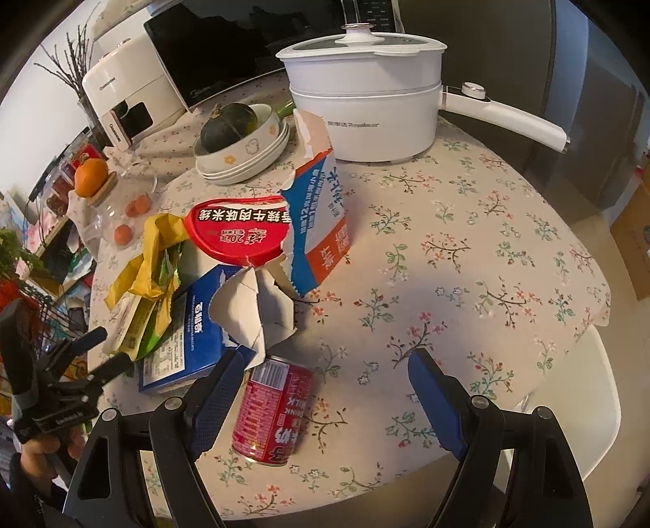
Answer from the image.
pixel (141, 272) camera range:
0.204 meters.
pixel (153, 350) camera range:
0.208 meters.
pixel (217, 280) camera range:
0.194 meters.
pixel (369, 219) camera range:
0.279 meters.
